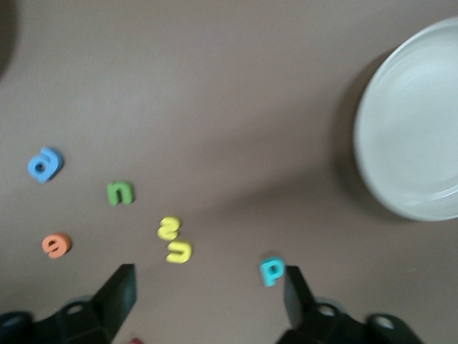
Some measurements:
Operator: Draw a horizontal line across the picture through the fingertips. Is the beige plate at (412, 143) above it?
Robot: Yes.
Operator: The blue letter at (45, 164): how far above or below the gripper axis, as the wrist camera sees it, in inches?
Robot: Approximately 2.1 inches up.
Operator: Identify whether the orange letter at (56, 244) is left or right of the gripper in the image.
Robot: left
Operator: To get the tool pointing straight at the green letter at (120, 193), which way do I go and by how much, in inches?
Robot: You'd go 4.2 inches left and 0.9 inches up.
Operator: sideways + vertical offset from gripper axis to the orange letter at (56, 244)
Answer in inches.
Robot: Go 7.0 inches left and 1.3 inches down.
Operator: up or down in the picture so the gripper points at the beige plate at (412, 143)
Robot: Shift up, then it points at the beige plate.
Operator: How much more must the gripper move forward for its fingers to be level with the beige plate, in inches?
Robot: Around 5.5 inches to go.
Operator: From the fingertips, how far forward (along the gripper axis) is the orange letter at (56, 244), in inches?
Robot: The orange letter at (56, 244) is 5.3 inches ahead.
